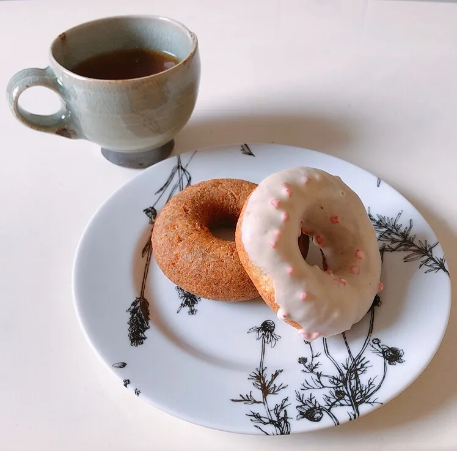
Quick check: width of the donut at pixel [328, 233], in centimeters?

8.9 cm.

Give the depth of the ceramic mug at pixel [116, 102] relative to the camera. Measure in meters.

0.419 m.

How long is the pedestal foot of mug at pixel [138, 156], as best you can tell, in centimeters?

4.4 cm.

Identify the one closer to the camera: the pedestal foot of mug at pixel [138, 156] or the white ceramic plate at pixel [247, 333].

The white ceramic plate.

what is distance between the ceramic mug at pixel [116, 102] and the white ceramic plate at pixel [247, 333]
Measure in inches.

6.1 in.

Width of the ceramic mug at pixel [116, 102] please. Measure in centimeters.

11.9 cm.

